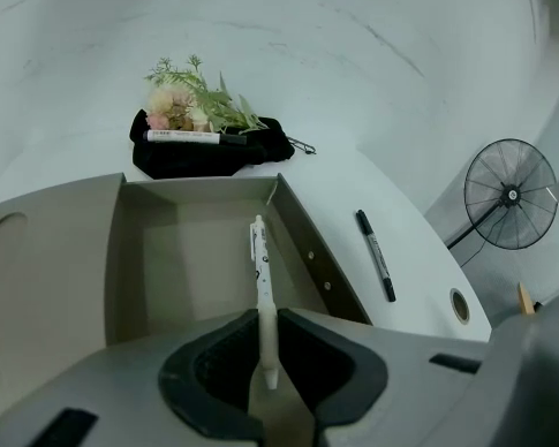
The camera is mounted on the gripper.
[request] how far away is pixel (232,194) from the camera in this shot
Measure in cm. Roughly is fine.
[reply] Maybe 19 cm.
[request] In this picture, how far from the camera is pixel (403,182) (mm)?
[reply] 811 mm from the camera.
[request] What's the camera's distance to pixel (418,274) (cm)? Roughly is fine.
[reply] The camera is 23 cm from pixel (418,274).
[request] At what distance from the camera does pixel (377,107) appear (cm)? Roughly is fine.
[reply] Maybe 43 cm.
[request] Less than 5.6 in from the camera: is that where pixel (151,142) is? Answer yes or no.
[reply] No
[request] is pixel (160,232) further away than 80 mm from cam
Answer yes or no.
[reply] Yes
